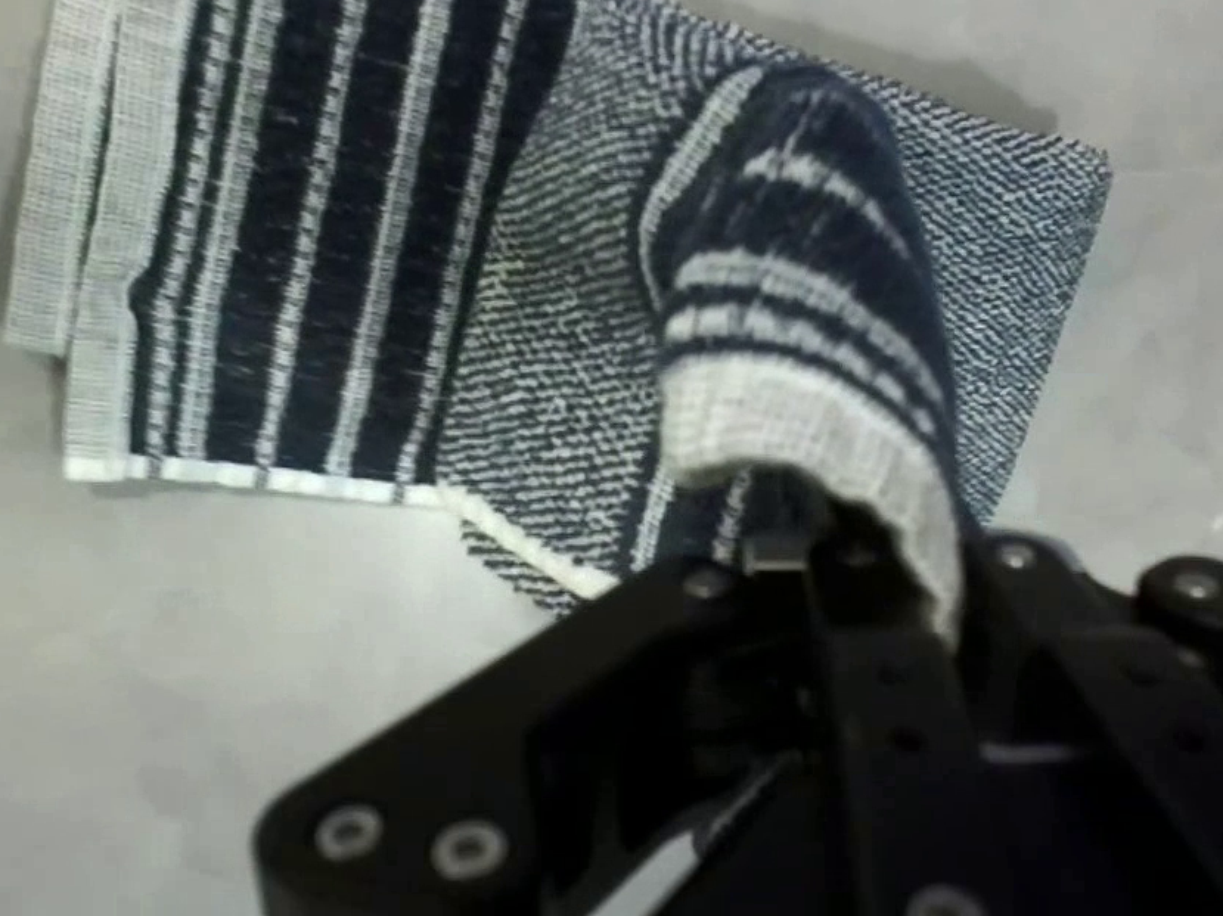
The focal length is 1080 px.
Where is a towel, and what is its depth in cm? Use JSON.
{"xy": [424, 261], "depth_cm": 26.9}
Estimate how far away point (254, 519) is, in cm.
30.3
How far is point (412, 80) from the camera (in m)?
0.26
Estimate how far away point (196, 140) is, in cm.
24.5
